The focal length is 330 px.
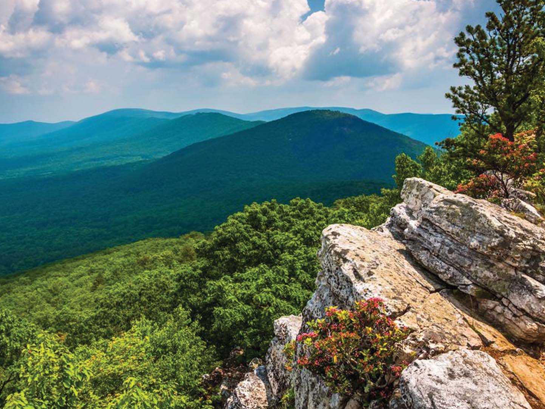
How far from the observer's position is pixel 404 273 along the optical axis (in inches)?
517

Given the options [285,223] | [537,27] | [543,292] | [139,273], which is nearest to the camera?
[543,292]

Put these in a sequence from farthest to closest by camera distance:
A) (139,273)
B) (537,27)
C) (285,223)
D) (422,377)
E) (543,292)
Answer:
1. (139,273)
2. (285,223)
3. (537,27)
4. (543,292)
5. (422,377)

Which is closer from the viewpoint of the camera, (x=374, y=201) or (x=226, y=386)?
(x=226, y=386)

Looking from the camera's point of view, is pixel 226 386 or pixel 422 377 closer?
pixel 422 377

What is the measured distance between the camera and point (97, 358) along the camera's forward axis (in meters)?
18.5

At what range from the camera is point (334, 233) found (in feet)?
50.8

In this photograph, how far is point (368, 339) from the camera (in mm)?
10165

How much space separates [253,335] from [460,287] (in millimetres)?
16572

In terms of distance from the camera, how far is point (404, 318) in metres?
10.7

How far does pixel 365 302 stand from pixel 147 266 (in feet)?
228

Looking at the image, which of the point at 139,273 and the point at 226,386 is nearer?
the point at 226,386

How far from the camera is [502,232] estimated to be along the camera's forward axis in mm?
11829

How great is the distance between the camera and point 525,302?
1103 cm

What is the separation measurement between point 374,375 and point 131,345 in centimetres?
1611

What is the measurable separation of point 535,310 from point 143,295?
33.6 metres

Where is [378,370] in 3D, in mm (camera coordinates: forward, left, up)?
(9930, -3156, -4970)

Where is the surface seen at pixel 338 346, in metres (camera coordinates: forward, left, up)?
(10.04, -1.99, -4.29)

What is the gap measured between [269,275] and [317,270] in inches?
184

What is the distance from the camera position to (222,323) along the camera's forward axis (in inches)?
990

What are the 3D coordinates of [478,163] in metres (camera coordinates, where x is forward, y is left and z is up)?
(18.16, -11.23, 2.23)

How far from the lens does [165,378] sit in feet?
67.4

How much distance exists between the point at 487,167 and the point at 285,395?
15.7 metres
